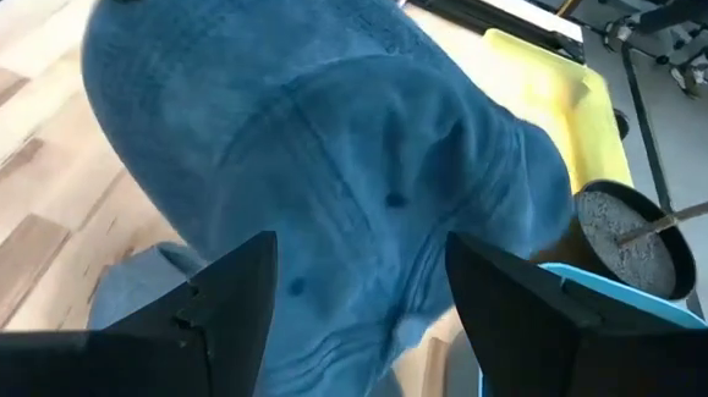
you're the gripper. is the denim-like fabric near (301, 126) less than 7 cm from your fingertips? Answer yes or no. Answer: Yes.
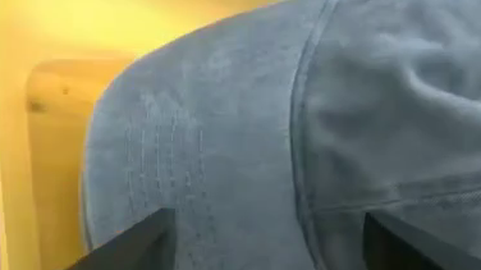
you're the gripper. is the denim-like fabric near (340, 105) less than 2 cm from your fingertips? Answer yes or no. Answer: No.
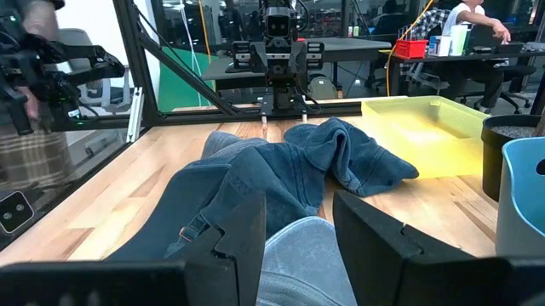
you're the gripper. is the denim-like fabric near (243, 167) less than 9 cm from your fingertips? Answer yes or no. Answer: No.
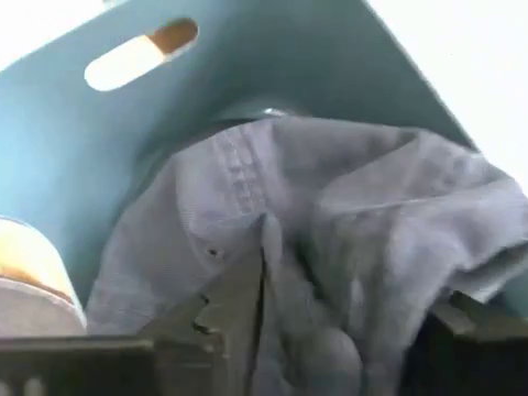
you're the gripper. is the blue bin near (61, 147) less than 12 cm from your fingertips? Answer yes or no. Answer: No.
